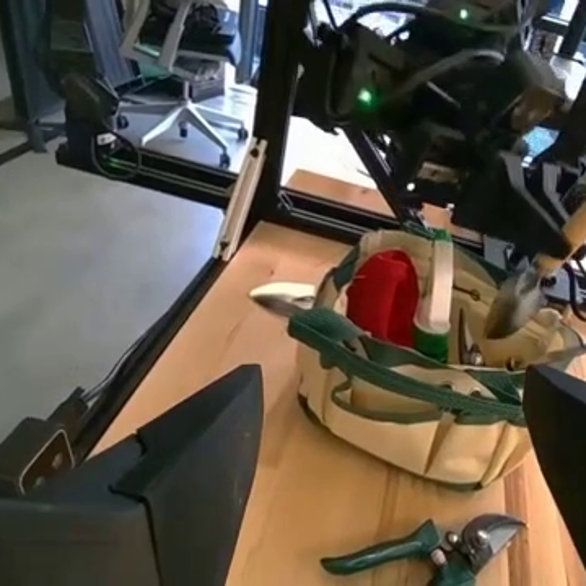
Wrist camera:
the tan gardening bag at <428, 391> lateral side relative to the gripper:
Right.
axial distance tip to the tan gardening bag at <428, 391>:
192 mm.
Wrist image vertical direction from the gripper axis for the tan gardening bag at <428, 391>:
Down.
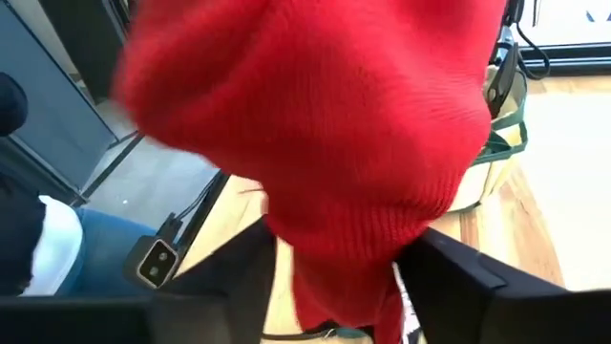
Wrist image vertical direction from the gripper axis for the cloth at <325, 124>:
Up.
